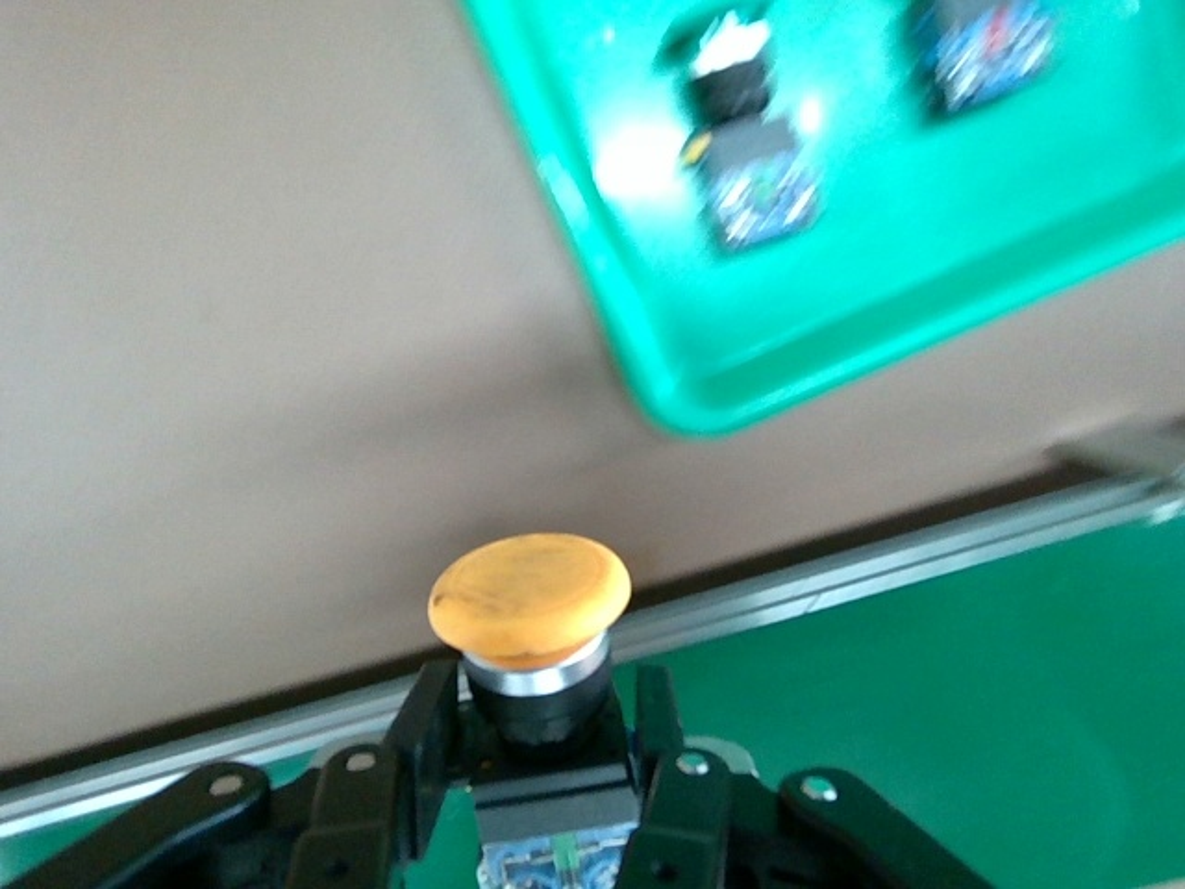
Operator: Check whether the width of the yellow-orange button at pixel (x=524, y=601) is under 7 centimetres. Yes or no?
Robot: Yes.
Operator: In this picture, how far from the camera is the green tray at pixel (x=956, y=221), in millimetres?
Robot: 276 millimetres.
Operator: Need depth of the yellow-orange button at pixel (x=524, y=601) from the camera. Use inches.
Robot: 5.3 inches.
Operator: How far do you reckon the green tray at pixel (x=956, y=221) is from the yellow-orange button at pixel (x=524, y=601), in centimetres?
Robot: 23.9 centimetres.
